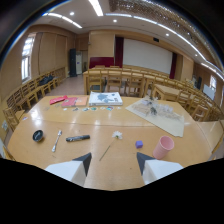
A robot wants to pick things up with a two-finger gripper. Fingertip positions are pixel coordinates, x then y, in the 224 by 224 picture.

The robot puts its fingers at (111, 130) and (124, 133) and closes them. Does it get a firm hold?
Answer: No

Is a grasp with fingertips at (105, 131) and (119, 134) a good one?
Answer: No

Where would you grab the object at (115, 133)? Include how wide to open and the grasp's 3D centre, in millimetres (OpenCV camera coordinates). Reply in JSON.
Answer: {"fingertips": [[110, 133], [124, 135]], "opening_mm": 77, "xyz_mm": [30, 123, 472]}

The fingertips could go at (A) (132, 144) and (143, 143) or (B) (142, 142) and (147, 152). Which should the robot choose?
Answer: A

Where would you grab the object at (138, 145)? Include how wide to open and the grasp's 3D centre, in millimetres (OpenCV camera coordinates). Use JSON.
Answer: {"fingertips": [[133, 145], [143, 144]], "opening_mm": 53, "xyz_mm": [137, 168, 413]}

